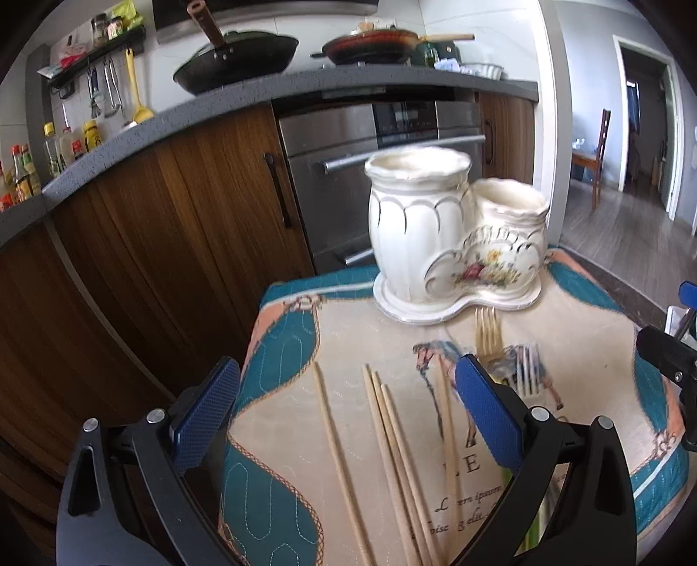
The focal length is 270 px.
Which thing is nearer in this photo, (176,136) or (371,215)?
(371,215)

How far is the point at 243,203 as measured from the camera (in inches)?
17.19

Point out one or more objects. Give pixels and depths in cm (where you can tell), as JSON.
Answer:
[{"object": "printed cloth", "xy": [587, 348]}, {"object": "chopsticks", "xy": [384, 440], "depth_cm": 17.0}]

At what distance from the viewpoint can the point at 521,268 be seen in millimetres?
192

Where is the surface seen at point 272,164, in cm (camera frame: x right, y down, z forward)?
(-12.4, -20.6, 41.2)

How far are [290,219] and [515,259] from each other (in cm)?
40.6

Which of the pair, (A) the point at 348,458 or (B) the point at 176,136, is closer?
(A) the point at 348,458

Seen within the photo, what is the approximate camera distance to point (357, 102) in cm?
46.1

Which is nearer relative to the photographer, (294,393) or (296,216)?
(294,393)

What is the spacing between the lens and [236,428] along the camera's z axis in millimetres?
188

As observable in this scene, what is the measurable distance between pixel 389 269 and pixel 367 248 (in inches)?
16.16

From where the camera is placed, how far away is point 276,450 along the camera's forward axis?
0.564 ft

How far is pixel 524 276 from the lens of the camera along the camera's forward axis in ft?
0.652

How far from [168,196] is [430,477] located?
50.0cm

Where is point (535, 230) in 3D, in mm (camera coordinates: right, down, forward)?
(156, -46, 177)

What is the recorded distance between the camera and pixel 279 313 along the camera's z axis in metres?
0.296

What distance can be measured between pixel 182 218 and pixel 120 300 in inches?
8.23

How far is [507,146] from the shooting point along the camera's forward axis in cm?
71.2
